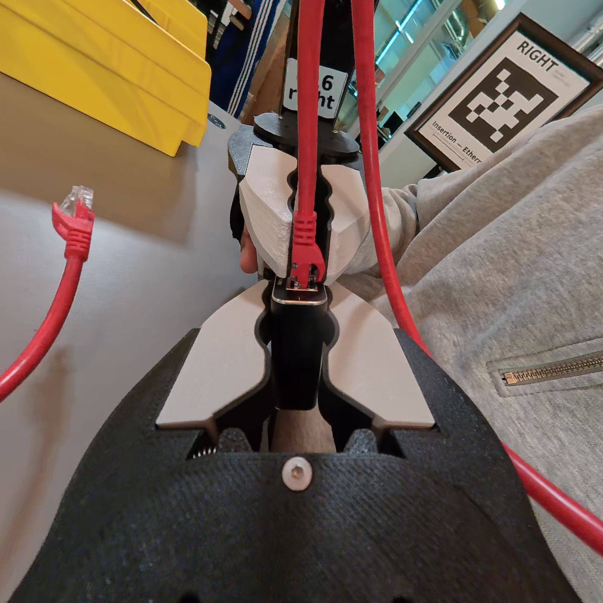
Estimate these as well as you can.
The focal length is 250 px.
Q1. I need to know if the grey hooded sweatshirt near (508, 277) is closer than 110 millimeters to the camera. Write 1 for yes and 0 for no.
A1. 0

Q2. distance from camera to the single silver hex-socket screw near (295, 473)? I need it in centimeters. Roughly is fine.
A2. approximately 5 centimeters

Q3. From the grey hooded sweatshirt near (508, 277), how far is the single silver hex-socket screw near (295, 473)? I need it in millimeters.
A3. approximately 239 millimeters

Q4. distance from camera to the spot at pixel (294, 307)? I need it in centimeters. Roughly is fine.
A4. approximately 9 centimeters

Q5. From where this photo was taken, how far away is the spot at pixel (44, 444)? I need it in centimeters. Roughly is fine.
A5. approximately 11 centimeters

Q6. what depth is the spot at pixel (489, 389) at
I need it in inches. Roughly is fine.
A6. approximately 7 inches

